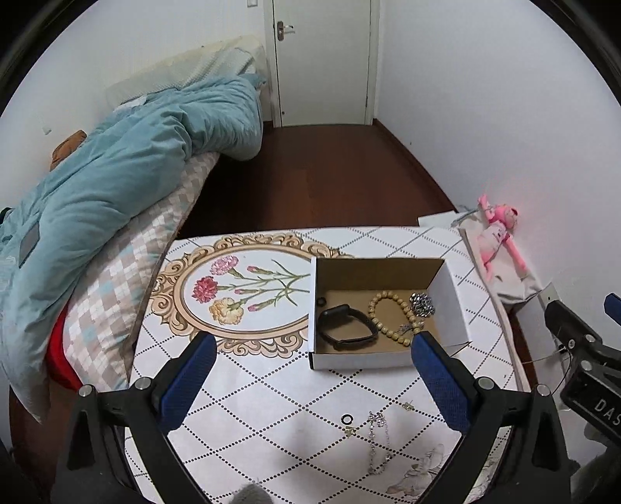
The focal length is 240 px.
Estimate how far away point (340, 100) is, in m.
1.727
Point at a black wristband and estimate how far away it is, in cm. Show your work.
Pixel: (339, 314)
Opposite edges: (332, 345), (361, 311)
Size in the image = √((361 - 332)² + (345 - 311)²) = 45 px
True size ≈ 5.6 cm
Distance from the camera = focal length × true size / size in the image = 240 × 5.6 / 45 = 29.9 cm
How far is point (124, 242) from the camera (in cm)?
37.4
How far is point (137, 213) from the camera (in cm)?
40.8
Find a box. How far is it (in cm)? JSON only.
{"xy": [352, 282], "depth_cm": 31.8}
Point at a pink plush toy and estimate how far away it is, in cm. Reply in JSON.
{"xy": [503, 217], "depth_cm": 62.0}
